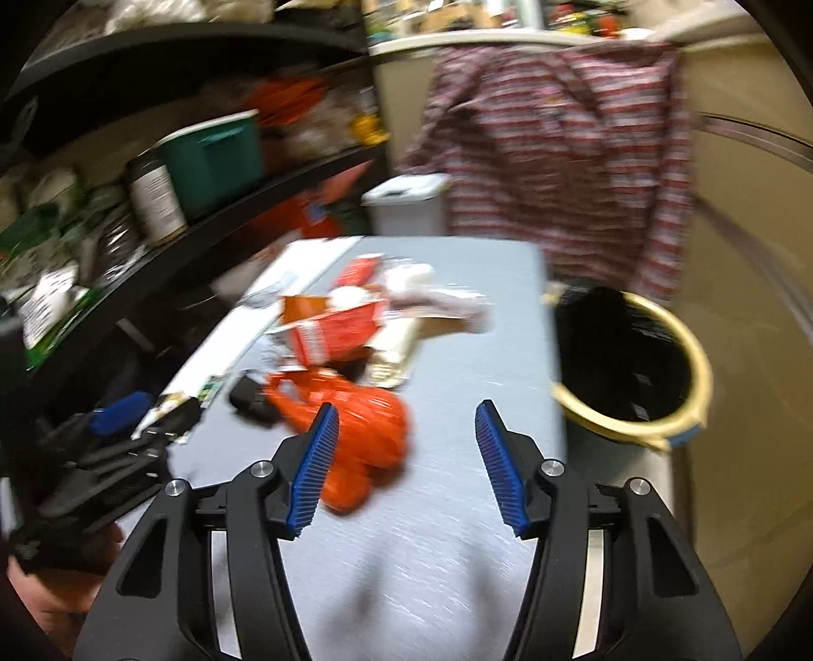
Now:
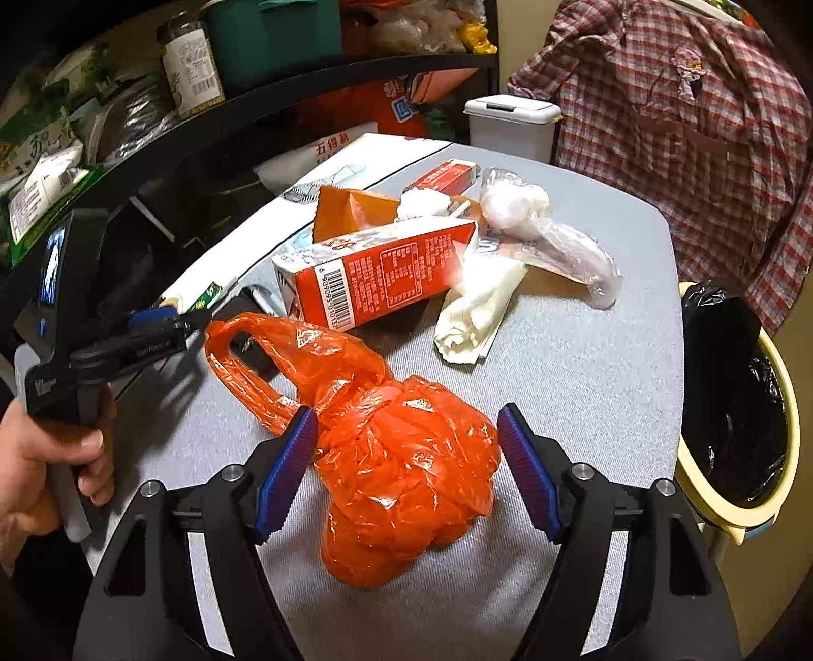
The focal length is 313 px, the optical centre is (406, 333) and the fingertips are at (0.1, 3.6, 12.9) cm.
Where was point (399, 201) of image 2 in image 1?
[328, 297]
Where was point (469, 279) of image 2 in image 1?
[383, 337]
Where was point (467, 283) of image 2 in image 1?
[382, 340]
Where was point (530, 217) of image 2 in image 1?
[417, 287]
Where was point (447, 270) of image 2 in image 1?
[368, 335]
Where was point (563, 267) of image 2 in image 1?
[444, 313]
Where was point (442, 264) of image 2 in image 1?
[364, 332]
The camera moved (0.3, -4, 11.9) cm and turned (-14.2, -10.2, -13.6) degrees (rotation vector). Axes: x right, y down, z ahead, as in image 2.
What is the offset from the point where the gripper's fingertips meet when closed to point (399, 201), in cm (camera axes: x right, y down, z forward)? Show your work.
Match in image 1: (328, 297)
Lens distortion: small
Without the rotation = (328, 297) rotated by (14.2, 10.2, 13.6) degrees = (402, 205)
Disparity in y = 205 - 201 = 4 px, too small to triangulate
Estimated depth: about 23.2 cm
Right of the camera: about -0.5 cm
Down from the camera: about -10.4 cm
Offset = (right, down, depth) - fingertips = (-0.5, -10.4, 23.2) - (0.1, 3.6, 12.9) = (-0.6, -14.0, 10.3) cm
Between the fingers? no
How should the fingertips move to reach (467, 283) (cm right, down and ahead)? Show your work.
Match in image 1: (382, 340)
Lens distortion: small
Without the rotation = (382, 340) rotated by (14.2, 10.2, 13.6) degrees = (446, 262)
Disparity in x = 446 - 467 = -21 px
Pixels from centre = 446 - 406 = 40 px
Depth = (focal length * move right - pixels from centre * move ahead) / disparity = (313 * 0.3 - 40 * 11.9) / (-21) = (93.9 - 476) / (-21) = -382.1 / (-21) = 18.2 cm
Right of the camera = (x - centre x) * depth / focal length = (467 - 406) * 18.2 / 313 = 3.5 cm
Down from the camera = (y - centre y) * depth / focal length = (283 - 333) * 18.2 / 313 = -2.9 cm
Offset = (right, down, depth) - fingertips = (3.5, -2.9, 18.2) - (0.1, 3.6, 12.9) = (3.4, -6.5, 5.3) cm
Between the fingers? no
